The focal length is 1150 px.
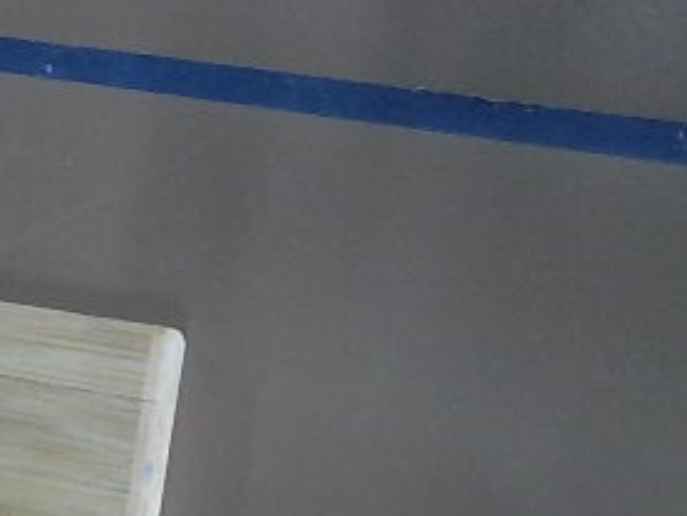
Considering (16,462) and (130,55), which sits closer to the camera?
(16,462)

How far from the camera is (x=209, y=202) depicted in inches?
11.80

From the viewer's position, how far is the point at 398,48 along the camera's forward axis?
296 mm

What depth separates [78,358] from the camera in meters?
0.284

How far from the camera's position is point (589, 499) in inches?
11.18

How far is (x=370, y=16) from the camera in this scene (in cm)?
29.8

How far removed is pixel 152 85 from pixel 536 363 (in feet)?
0.401

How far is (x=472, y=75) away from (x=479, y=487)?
102 mm

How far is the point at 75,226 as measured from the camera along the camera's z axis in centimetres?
30.4

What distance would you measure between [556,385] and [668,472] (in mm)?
32

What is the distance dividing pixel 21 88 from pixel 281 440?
120 millimetres

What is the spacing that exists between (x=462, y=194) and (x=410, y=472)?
0.231 ft

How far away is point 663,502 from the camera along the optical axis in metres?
0.282

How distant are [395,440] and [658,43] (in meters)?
0.116

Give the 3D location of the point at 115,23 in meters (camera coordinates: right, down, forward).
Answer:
(-0.062, -0.064, 0.306)

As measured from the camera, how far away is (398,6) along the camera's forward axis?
297mm

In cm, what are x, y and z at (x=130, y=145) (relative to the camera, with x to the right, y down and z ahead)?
(-5.7, -3.0, 30.4)

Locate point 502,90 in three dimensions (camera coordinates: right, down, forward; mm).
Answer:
(39, -42, 293)

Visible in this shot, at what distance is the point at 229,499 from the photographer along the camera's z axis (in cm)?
29.4
